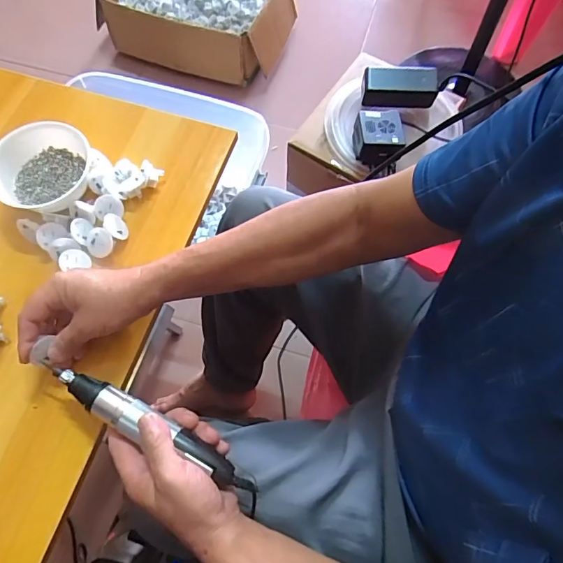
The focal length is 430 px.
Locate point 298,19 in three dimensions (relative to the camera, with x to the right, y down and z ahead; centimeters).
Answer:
(4.7, -71.4, 118.7)

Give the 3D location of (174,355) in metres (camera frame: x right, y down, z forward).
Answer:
(-0.231, 0.160, 0.944)

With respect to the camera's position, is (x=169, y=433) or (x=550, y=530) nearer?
(x=550, y=530)

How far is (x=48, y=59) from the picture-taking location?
118.6 centimetres

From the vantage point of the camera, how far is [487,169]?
11.92 inches

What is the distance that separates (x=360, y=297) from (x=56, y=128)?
414 millimetres

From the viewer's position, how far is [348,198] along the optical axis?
16.37 inches

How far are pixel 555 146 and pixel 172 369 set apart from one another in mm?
828

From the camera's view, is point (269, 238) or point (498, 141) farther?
point (269, 238)

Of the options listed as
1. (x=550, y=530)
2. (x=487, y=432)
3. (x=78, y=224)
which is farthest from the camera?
(x=78, y=224)

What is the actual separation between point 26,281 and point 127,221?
174mm

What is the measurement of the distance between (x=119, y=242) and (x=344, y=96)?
526 mm

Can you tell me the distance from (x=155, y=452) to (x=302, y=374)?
0.608 meters

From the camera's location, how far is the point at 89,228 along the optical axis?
496 mm

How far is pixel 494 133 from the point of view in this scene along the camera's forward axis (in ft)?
1.008

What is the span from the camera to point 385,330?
1.764 feet

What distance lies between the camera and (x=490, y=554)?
0.948 feet

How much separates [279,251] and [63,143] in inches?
12.25

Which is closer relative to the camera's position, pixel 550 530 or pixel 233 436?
pixel 550 530

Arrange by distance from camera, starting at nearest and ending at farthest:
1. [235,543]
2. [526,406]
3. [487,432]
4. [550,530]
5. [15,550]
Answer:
[550,530] → [526,406] → [487,432] → [235,543] → [15,550]

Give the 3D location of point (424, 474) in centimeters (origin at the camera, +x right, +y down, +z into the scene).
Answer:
(13.6, 18.4, 41.4)

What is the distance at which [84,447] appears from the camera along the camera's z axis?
425mm

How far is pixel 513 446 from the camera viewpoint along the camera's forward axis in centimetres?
28.7
